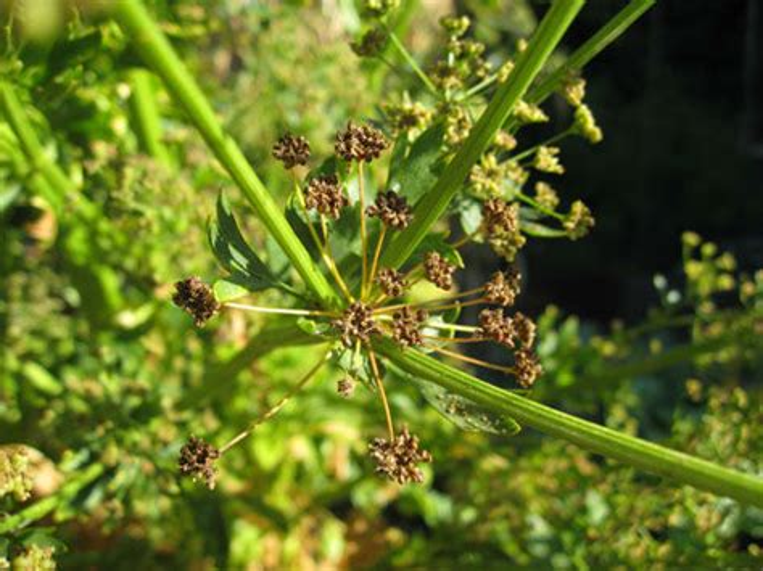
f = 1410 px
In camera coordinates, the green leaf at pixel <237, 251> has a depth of 29.3 cm.
